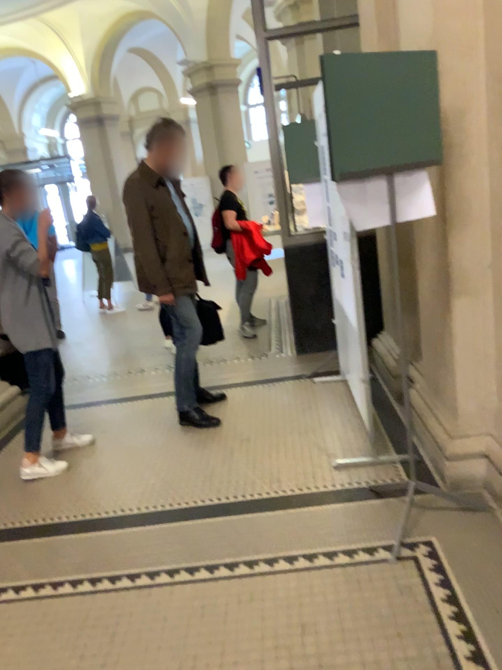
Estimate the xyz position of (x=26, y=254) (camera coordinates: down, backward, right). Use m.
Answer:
(-0.43, -2.99, -1.22)

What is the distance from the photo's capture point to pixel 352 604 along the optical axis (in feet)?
6.31

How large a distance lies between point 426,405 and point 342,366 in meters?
0.59

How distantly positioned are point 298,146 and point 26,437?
101 inches

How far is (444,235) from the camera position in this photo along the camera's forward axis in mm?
2338

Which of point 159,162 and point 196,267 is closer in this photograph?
point 159,162

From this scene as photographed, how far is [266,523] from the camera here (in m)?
2.46

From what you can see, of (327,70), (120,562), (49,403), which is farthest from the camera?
(49,403)

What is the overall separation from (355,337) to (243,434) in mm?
912

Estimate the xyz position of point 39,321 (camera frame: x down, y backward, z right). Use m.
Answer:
(-0.06, -3.07, -1.18)

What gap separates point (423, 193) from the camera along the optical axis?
2.11 meters

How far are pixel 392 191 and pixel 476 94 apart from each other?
52cm

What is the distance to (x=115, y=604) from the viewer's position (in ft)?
6.84

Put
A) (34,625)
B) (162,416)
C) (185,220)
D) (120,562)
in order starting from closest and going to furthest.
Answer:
(34,625), (120,562), (185,220), (162,416)

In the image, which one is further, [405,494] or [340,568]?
[405,494]

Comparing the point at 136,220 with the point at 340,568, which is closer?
the point at 340,568

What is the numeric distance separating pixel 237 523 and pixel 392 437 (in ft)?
3.48

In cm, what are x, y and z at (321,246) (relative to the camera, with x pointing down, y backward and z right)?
(-69, -441, 56)

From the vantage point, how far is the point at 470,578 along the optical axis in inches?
77.0

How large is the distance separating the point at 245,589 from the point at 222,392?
7.13ft

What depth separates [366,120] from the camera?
192 centimetres

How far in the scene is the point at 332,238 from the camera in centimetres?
261

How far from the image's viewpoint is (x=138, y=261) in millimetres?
3482
